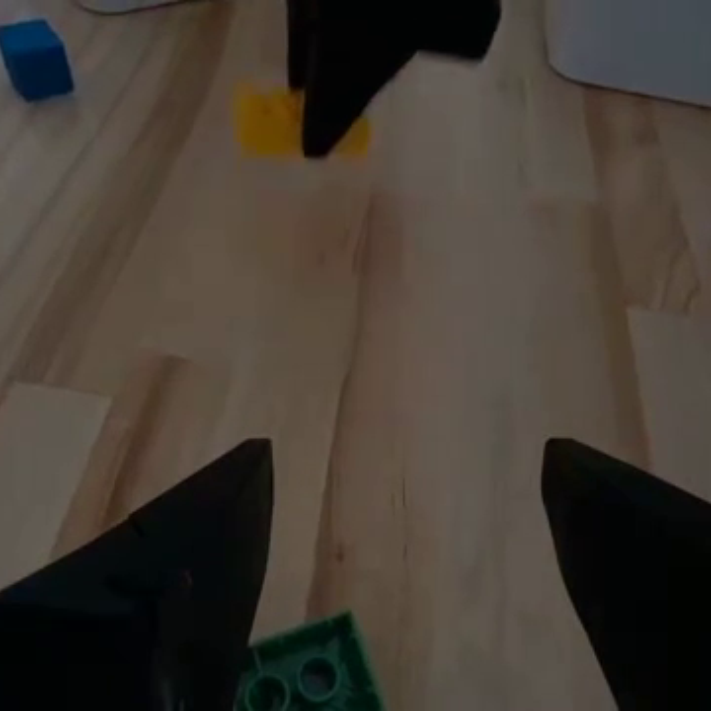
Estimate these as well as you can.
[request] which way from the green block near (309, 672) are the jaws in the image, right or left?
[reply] right
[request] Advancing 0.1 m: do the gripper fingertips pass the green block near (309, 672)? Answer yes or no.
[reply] yes
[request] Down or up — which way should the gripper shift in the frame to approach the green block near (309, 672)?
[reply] down
